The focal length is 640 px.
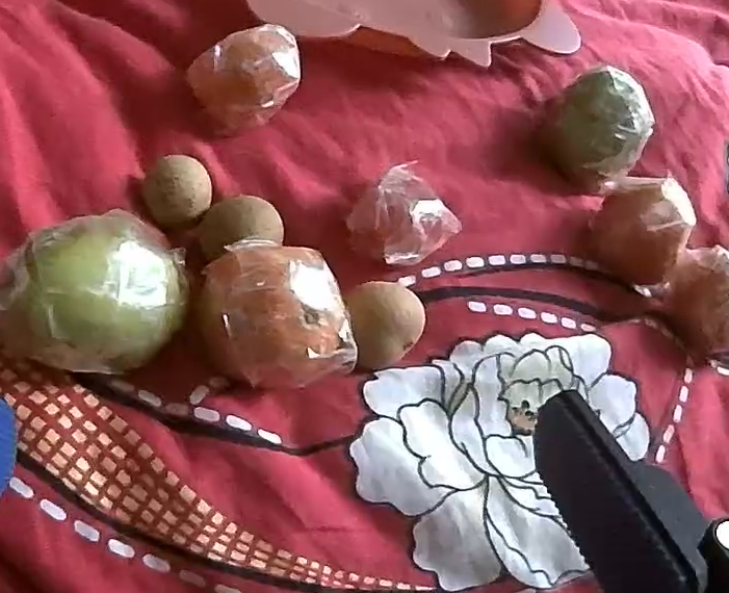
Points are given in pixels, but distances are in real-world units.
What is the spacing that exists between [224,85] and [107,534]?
14.5cm

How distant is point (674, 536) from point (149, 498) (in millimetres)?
122

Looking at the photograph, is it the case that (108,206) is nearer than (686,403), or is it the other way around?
(108,206)

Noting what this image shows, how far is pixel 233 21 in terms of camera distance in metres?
0.245

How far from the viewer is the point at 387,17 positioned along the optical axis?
28.2cm

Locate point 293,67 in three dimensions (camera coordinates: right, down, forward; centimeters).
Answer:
(-2.3, -7.9, 21.0)

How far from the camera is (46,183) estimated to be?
0.585ft

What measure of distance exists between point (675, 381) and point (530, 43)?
154 mm

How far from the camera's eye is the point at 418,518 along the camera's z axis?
16.7 cm

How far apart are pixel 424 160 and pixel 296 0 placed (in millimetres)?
82

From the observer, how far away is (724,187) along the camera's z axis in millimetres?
272

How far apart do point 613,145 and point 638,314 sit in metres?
0.068

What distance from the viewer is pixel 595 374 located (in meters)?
0.202

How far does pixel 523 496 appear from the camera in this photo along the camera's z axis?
176 millimetres

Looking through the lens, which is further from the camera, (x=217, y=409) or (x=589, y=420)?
(x=217, y=409)

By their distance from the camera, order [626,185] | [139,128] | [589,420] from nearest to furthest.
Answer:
[589,420], [139,128], [626,185]

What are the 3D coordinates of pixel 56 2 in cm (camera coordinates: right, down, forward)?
(-13.4, -12.9, 23.8)

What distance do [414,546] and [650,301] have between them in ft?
0.442

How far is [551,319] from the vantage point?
0.215m

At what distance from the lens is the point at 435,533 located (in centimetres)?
16.6

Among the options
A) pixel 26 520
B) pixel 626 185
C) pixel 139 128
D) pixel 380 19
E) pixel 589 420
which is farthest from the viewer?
pixel 380 19

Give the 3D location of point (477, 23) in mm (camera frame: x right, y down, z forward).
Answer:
(60, -134, 296)
